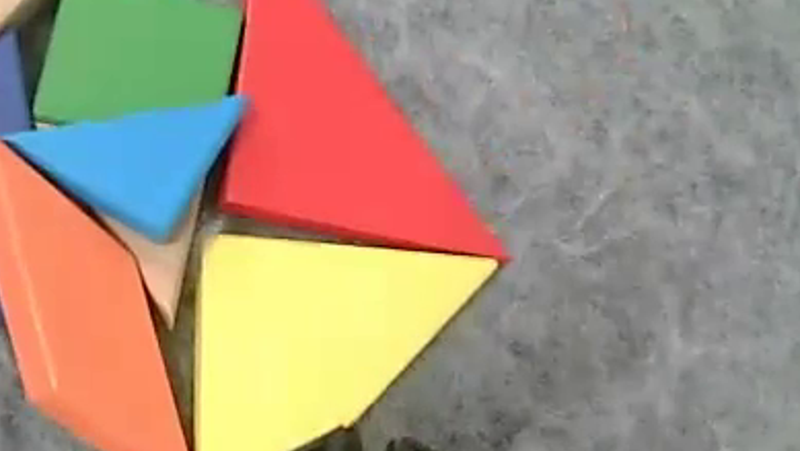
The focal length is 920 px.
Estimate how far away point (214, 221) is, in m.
0.19
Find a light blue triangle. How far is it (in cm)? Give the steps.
Location: (134, 161)
Edge pixels: (122, 116), (142, 234)
Apparent span = √((142 − 122)² + (234 − 116)²) = 120 px
Actual span ≈ 2.3 cm
Distance = focal length × actual span ÷ apparent span = 920 × 2.3 ÷ 120 = 17.6 cm
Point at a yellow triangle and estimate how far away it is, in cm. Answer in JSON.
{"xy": [299, 336], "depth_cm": 19.3}
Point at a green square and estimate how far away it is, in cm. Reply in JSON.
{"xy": [136, 42], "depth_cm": 18.6}
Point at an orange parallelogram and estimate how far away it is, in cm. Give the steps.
Location: (73, 316)
Edge pixels: (9, 334), (147, 298)
Apparent span = √((147 − 9)² + (334 − 298)²) = 143 px
Actual span ≈ 2.6 cm
Distance = focal length × actual span ÷ apparent span = 920 × 2.6 ÷ 143 = 16.7 cm
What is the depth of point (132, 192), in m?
0.18
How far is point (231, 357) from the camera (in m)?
0.19
